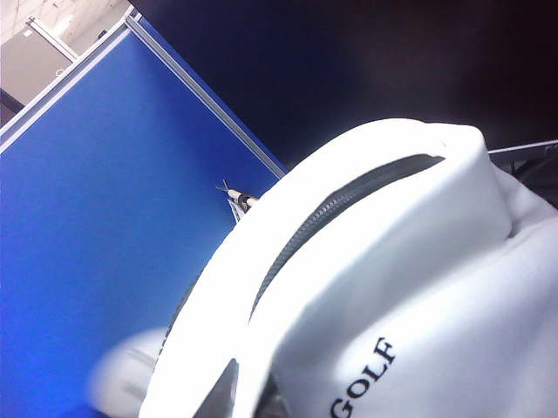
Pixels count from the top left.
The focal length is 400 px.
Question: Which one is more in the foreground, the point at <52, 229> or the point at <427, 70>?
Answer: The point at <427, 70>

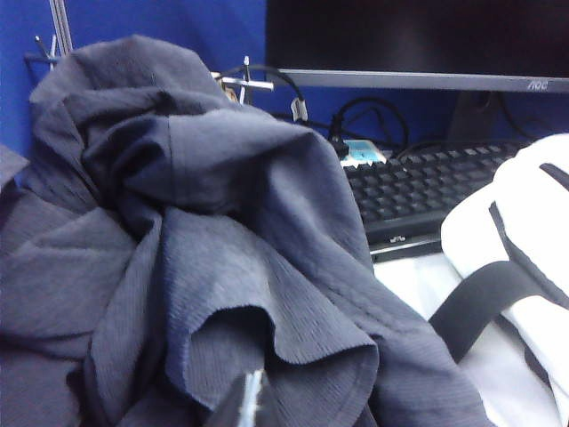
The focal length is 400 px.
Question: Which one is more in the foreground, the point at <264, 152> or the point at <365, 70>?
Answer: The point at <264, 152>

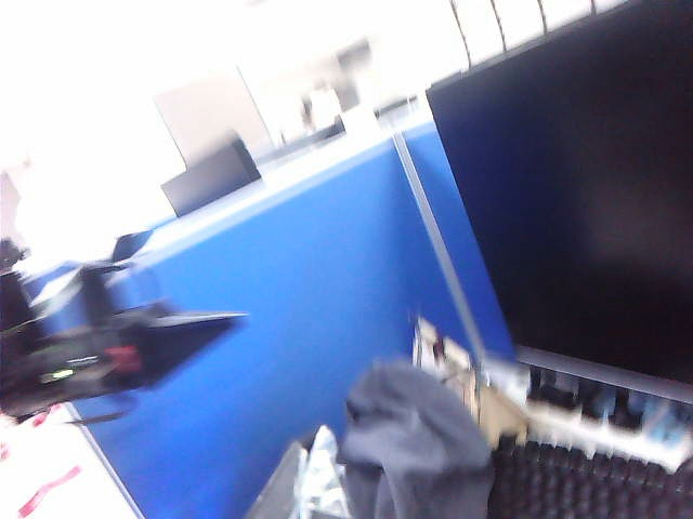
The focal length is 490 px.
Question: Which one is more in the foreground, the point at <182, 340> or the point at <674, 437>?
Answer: The point at <182, 340>

